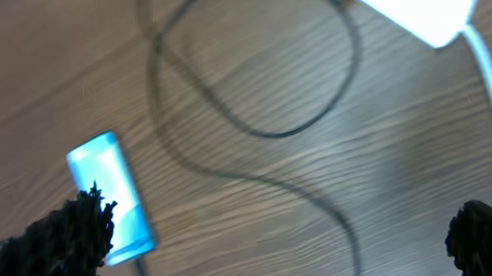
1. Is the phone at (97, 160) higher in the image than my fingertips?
yes
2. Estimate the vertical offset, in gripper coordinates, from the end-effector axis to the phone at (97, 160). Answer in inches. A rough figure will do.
down: 8in
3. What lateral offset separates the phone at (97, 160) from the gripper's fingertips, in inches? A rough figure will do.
left: 10in
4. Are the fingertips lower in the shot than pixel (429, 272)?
no
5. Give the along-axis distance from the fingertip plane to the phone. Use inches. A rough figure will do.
about 12in
